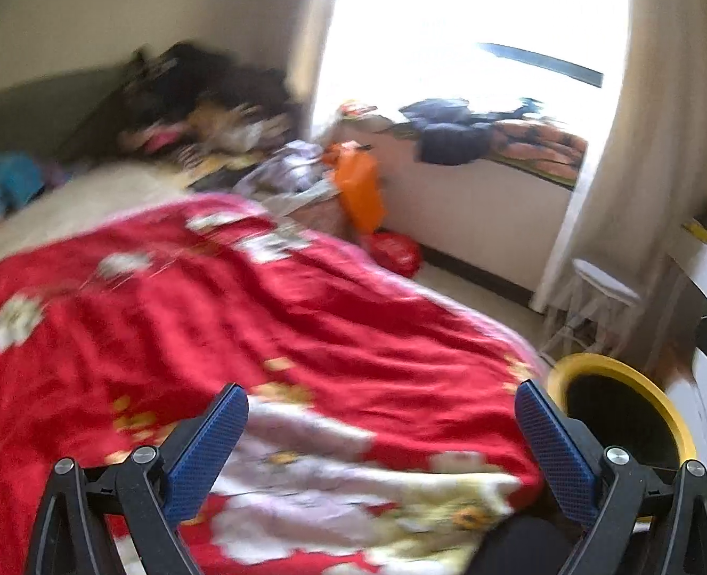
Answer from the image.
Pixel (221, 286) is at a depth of 424 millimeters.
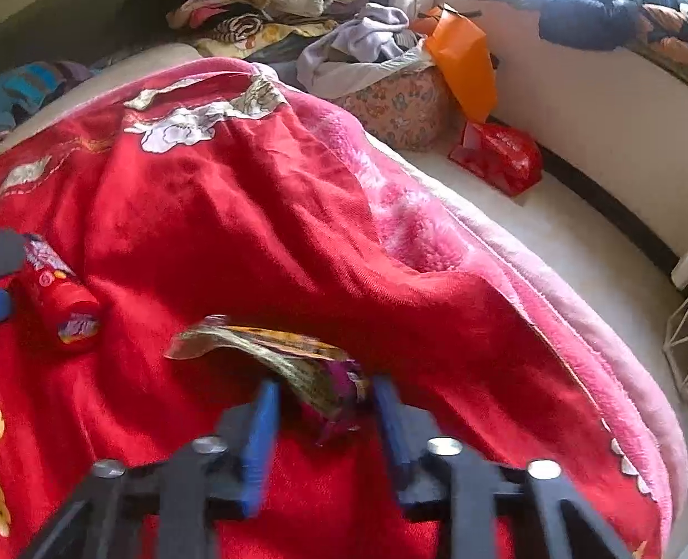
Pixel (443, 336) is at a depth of 120 millimeters.
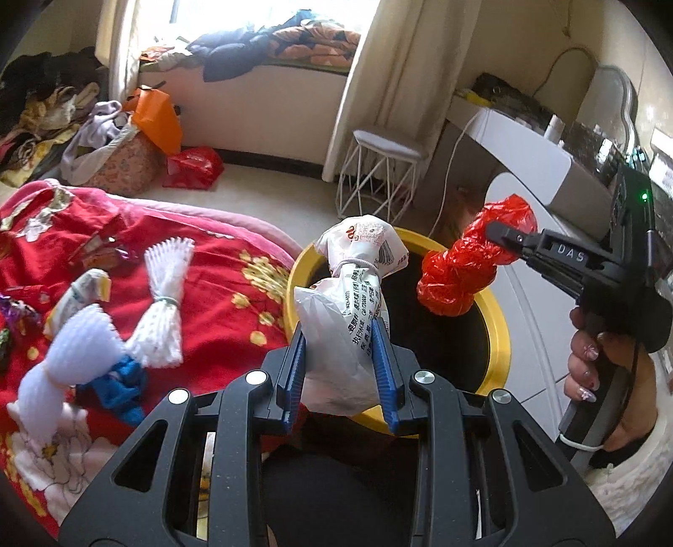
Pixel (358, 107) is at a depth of 1019 millimeters.
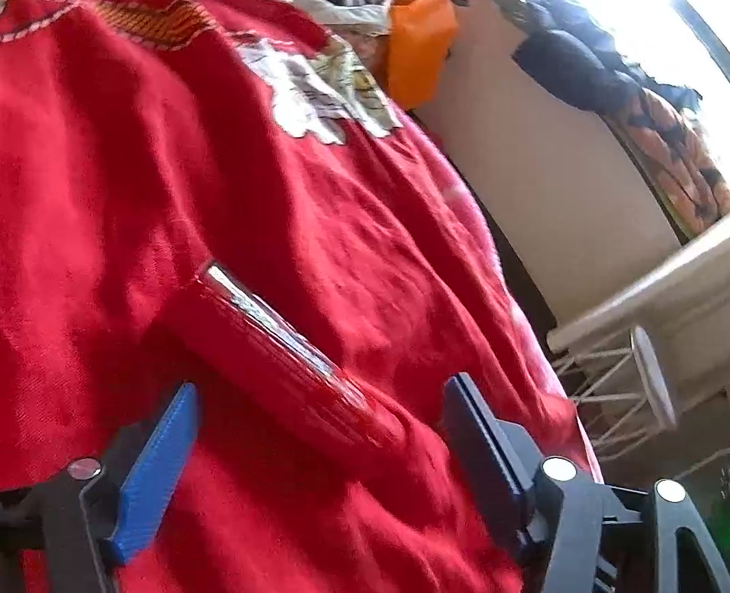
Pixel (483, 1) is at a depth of 1209 millimeters.
